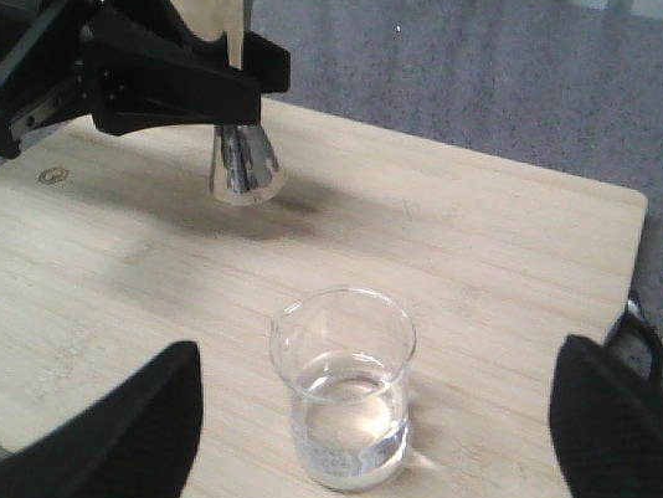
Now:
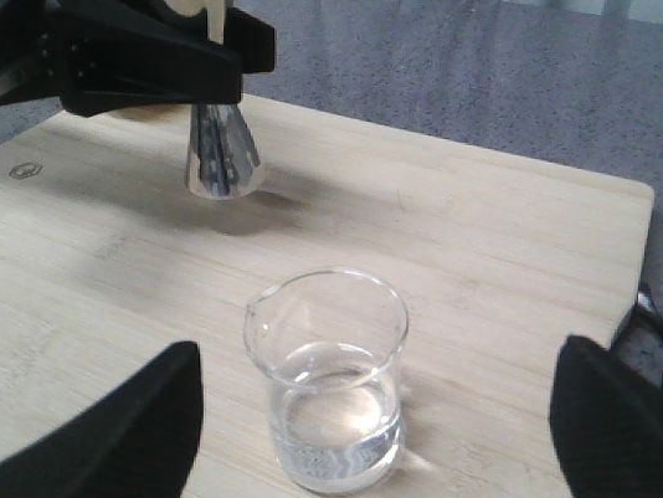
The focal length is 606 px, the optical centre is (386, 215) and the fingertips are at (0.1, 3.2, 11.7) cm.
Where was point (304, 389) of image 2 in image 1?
[323, 401]
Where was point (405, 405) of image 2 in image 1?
[411, 408]
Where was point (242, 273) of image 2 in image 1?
[262, 280]
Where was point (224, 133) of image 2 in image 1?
[245, 143]
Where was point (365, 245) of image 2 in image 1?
[374, 252]
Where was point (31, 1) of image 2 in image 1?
[69, 33]
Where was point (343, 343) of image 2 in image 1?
[356, 353]
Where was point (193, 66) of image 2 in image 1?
[216, 90]
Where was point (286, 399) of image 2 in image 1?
[305, 404]
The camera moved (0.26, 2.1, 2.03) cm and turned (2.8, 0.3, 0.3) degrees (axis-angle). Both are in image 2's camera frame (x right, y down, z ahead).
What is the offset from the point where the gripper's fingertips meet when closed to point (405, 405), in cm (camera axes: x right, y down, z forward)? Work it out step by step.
Match in image 1: (411, 408)
Lens distortion: small
Without the rotation = (411, 408) rotated by (-2.8, -0.3, -0.3) degrees = (409, 441)
Shift in y = 441 - 405 = 36 px
Pixels from centre = 441 - 215 = 226 px
Depth = (focal length * move down - pixels from centre * move ahead) / shift = (606 * 2.1 - 226 * 2.03) / 36 = (1272.6 - 458.78) / 36 = 813.82 / 36 = 22.6 cm
Right of the camera = (x - centre x) * depth / focal length = (405 - 386) * 22.6 / 606 = 0.7 cm
Down from the camera = (y - centre y) * depth / focal length = (405 - 215) * 22.6 / 606 = 7.1 cm
Offset = (right, down, depth) - fingertips = (0.7, 7.1, 22.6) - (0.1, 3.2, 11.7) = (0.6, 3.9, 10.9) cm
Would the fingertips close on that exact spot? no
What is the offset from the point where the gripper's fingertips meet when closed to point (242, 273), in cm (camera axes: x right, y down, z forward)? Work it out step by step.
Match in image 1: (262, 280)
Lens distortion: small
Without the rotation = (262, 280) rotated by (-2.8, -0.3, -0.3) degrees = (258, 311)
Shift in y = 311 - 273 = 38 px
Pixels from centre = 311 - 215 = 96 px
Depth = (focal length * move down - pixels from centre * move ahead) / shift = (606 * 2.1 - 96 * 2.03) / 38 = (1272.6 - 194.88) / 38 = 1077.72 / 38 = 28.4 cm
Right of the camera = (x - centre x) * depth / focal length = (242 - 386) * 28.4 / 606 = -6.7 cm
Down from the camera = (y - centre y) * depth / focal length = (273 - 215) * 28.4 / 606 = 2.7 cm
Offset = (right, down, depth) - fingertips = (-6.7, 2.7, 28.4) - (0.1, 3.2, 11.7) = (-6.8, -0.5, 16.7) cm
Would the fingertips close on that exact spot? no
